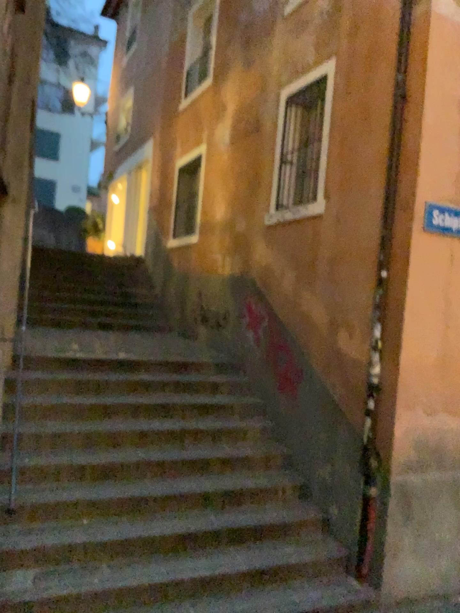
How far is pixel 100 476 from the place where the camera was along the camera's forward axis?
4.02m

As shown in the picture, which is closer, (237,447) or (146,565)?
(146,565)

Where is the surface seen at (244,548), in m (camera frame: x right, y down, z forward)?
(0.11, 1.81, 3.76)

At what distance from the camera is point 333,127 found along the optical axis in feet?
15.4

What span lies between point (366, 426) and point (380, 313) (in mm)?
887

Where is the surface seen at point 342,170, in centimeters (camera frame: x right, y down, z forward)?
(99, -113, 451)

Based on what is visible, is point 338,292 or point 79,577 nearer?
point 79,577

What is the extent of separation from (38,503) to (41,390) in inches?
43.8

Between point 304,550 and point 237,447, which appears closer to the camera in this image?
point 304,550

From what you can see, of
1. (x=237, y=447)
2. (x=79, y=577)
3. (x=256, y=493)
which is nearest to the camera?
(x=79, y=577)

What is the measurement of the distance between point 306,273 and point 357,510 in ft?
6.90

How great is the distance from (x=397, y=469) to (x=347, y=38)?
3643 mm

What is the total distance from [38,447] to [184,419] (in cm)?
130

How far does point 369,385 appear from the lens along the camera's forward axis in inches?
157

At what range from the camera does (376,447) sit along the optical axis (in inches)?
150

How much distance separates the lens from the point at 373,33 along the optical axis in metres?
4.23

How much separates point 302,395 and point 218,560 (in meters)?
1.68

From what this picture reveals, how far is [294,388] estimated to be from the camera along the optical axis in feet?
16.1

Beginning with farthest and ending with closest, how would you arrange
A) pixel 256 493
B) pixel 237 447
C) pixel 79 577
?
pixel 237 447
pixel 256 493
pixel 79 577

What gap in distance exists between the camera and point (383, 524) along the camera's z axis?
3795mm

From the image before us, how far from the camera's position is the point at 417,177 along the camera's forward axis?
385cm

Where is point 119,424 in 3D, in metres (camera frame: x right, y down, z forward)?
(-0.95, 1.08, 4.48)

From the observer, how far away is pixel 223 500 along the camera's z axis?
4.18 metres
